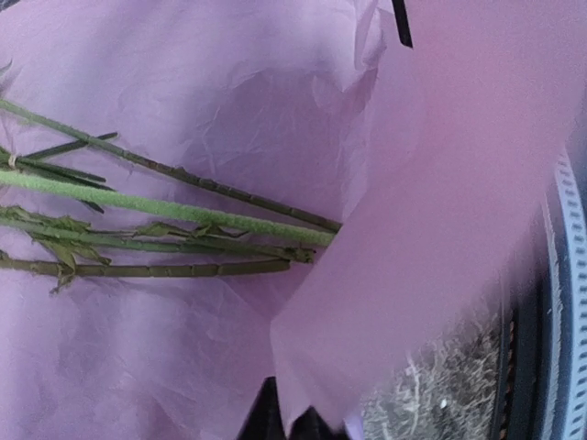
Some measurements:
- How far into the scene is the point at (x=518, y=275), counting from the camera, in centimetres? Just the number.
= 17.2
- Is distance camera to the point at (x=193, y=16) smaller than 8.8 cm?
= no
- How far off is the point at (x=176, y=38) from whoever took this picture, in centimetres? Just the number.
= 19.6
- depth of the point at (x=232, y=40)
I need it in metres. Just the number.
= 0.200
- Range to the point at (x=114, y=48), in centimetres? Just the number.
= 18.7
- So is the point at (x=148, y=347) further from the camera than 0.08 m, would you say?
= yes
